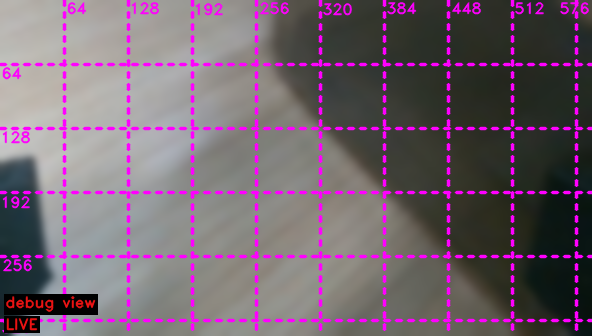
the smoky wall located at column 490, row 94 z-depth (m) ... 0.10
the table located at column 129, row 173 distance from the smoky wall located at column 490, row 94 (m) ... 0.09
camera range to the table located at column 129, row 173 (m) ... 0.14
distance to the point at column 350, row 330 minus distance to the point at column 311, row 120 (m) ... -0.03
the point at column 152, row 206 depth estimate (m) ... 0.13
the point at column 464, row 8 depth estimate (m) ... 0.09
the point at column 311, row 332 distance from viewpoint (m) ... 0.13
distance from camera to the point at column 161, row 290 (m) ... 0.12
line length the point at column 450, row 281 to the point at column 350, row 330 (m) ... 0.03
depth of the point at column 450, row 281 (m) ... 0.14
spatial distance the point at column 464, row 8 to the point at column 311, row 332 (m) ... 0.08
